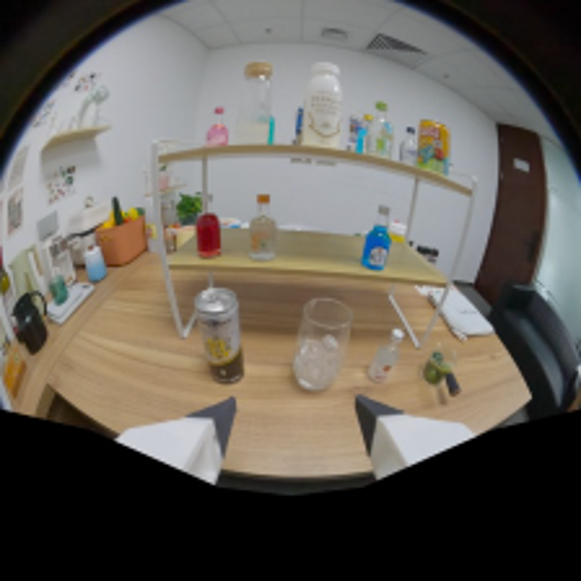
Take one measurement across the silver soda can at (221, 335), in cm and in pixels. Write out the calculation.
Actual size ≈ 4.7 cm
Edges: (203, 337), (240, 334)
Size in pixels = √((240 - 203)² + (337 - 334)²) = 37 px
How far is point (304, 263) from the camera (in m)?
0.339
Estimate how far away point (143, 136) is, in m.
0.912
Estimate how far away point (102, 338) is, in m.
0.355
